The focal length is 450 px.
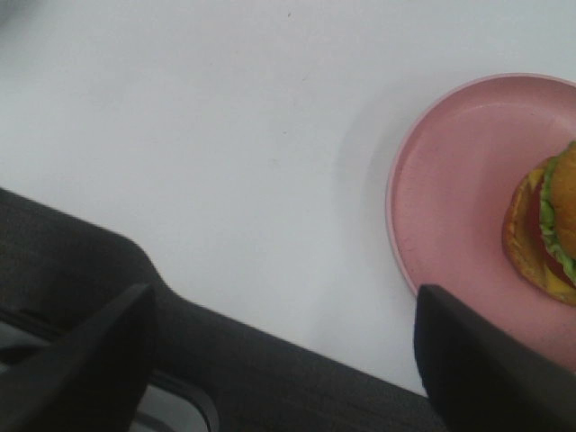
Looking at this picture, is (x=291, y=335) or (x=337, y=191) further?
(x=337, y=191)

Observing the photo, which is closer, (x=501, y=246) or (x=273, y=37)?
(x=501, y=246)

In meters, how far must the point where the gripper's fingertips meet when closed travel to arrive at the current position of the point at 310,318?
0.192

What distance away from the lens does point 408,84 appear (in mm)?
358

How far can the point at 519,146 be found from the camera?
0.340 m

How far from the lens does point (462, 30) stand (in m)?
0.373

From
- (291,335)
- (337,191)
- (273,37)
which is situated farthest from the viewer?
(273,37)

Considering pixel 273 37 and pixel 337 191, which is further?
pixel 273 37

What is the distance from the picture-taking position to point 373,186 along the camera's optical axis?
0.334m

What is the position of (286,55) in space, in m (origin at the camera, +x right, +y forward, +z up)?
(-0.001, 0.362, 0.115)

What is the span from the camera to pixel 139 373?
4.18 inches

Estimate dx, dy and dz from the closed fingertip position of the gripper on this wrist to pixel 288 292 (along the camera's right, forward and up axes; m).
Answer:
(0.000, 0.190, -0.033)

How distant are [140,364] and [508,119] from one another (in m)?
0.327

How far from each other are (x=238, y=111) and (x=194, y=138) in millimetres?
39

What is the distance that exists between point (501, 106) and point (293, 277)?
0.669 ft

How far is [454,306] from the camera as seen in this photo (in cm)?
10.5

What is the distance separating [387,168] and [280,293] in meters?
0.122

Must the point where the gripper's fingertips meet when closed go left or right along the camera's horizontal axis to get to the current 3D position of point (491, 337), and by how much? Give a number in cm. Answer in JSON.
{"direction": "right", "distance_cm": 4.1}

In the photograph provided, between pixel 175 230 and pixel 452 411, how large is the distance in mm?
249

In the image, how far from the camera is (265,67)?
0.358 meters

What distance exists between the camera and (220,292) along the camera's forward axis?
30.8 cm

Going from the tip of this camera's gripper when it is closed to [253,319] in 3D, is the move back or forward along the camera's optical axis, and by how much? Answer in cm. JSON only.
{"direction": "forward", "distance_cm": 18.4}

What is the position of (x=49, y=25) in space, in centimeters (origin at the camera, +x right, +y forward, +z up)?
(-19.0, 36.1, 13.8)

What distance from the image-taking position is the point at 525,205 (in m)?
0.295

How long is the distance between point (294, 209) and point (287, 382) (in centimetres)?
54.6

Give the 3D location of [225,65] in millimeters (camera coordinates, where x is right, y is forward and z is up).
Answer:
(-50, 357, 106)

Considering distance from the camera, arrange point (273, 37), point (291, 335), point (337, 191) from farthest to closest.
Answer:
point (273, 37)
point (337, 191)
point (291, 335)
